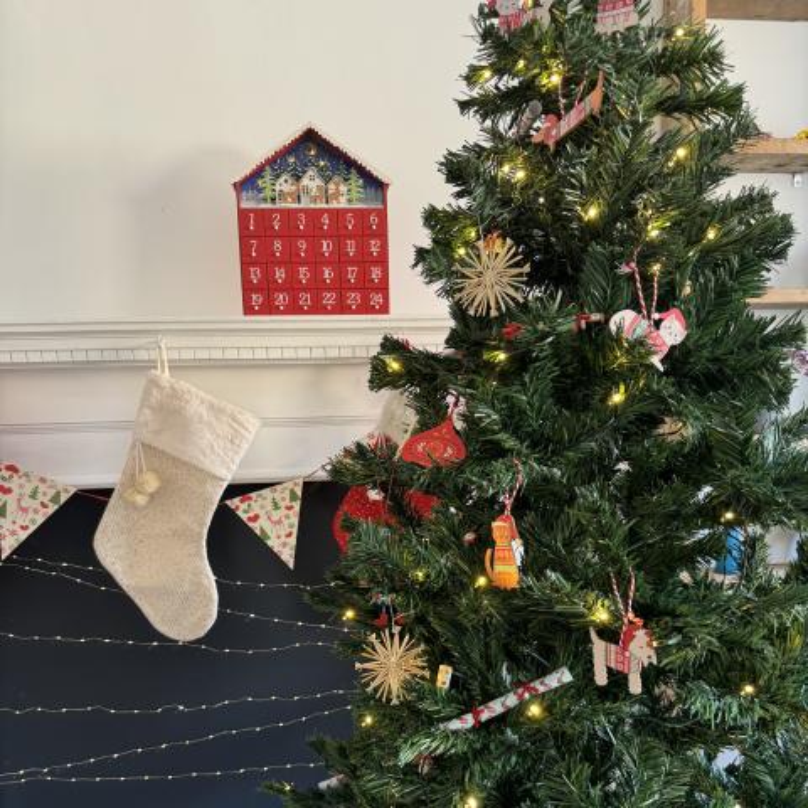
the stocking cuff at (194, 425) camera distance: 153 centimeters
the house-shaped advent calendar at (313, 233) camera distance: 160 centimeters
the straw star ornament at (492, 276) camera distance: 115 centimeters
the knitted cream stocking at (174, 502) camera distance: 157 centimeters
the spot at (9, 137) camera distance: 156 centimeters
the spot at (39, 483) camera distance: 163 centimeters
